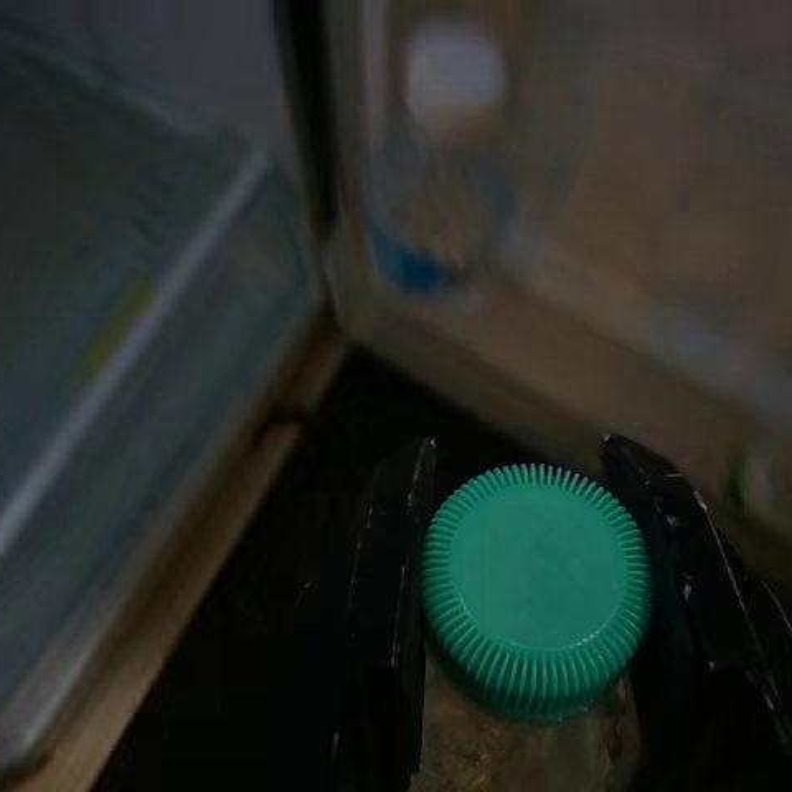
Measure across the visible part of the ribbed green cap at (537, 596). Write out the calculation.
Physical size ≈ 3.1 cm
Edges: (537, 464), (537, 720)
Size in the image = 720 − 464 = 256 px
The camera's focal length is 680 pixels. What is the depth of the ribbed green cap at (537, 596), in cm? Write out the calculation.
Depth = focal length × physical size / size in the image = 680 × 3.1 / 256 = 8.2 cm
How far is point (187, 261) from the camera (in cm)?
41.1
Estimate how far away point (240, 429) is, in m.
0.615
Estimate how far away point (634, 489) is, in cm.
9.1
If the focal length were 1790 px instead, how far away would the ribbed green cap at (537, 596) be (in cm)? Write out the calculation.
Depth = focal length × physical size / size in the image = 1790 × 3.1 / 256 = 21.7 cm
